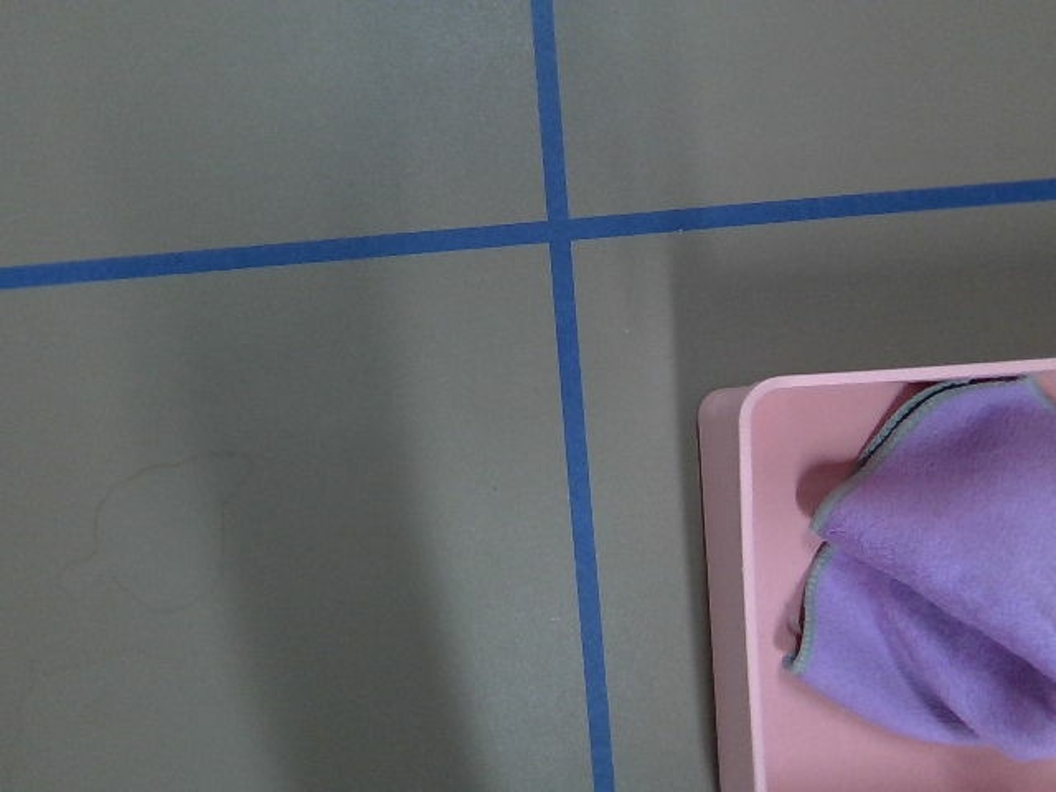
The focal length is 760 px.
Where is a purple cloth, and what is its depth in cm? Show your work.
Location: (929, 606)
Endpoints: (921, 395), (921, 738)
Apparent span = 738 - 395 = 343 px
True span ≈ 15.6 cm
Depth = focal length · true span / apparent span = 760 · 15.6 / 343 = 34.6 cm
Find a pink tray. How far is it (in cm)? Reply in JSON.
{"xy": [782, 441], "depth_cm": 35.7}
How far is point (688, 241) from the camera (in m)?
0.355
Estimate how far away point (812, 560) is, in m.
0.360
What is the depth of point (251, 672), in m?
0.363
